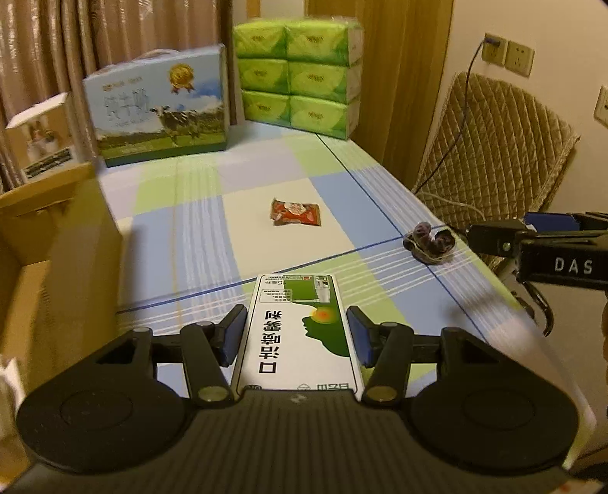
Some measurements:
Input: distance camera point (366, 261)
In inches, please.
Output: Around 13.8 inches.
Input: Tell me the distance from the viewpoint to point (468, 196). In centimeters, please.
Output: Approximately 75.2 centimeters.
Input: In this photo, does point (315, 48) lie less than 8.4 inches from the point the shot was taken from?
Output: No.
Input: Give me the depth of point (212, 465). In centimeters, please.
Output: Depth: 3.9 centimeters.
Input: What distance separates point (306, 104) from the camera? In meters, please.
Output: Around 0.558 meters.
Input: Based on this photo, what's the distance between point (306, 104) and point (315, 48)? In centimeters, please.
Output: My estimate is 12.9 centimeters.
